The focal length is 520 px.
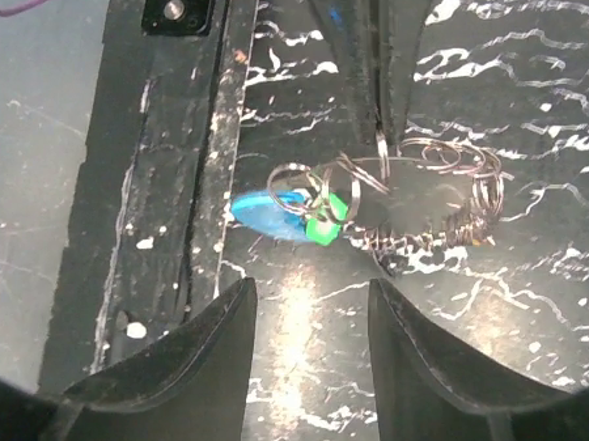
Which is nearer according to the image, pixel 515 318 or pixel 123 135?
pixel 515 318

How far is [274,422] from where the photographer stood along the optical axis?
0.408 meters

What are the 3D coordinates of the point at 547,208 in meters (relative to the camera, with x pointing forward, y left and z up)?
(0.389, -0.196, 0.009)

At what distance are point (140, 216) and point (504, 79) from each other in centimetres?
33.8

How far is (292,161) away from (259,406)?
0.673 ft

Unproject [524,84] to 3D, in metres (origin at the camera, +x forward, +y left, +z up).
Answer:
(0.411, -0.188, 0.111)

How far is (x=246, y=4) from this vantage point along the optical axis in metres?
0.491

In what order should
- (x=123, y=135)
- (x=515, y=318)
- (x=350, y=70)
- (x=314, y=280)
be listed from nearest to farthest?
(x=350, y=70), (x=515, y=318), (x=314, y=280), (x=123, y=135)

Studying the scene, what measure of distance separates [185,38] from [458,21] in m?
0.255

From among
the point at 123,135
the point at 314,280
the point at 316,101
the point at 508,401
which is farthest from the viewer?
the point at 123,135

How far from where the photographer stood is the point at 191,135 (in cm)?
48.0

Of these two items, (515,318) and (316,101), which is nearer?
(515,318)

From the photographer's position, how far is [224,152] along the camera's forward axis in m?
0.474

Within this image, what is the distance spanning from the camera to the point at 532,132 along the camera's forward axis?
1.321 ft

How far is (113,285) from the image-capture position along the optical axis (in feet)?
1.527

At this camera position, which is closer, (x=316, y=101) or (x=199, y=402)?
(x=199, y=402)

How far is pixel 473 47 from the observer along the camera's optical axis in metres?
0.427

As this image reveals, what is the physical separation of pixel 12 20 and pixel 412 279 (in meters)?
0.494

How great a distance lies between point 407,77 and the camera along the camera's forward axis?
0.133 m

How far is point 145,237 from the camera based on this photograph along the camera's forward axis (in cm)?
46.9

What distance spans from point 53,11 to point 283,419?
0.468m

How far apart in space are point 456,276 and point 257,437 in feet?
0.666

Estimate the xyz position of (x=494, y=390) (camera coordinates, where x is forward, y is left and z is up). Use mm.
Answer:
(70, -28, -24)
